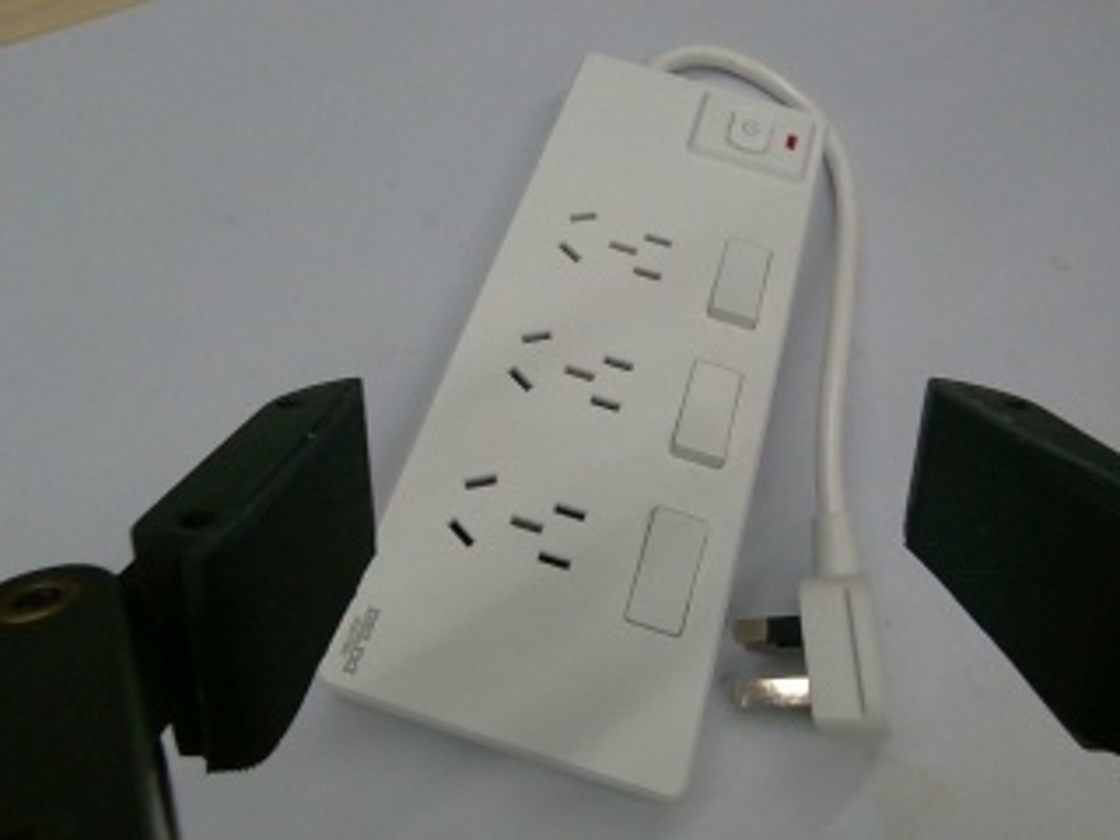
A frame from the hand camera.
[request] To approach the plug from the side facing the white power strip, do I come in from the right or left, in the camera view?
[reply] left
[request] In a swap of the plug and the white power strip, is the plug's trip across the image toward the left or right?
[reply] left
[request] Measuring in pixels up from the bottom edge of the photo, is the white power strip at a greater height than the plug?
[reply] yes
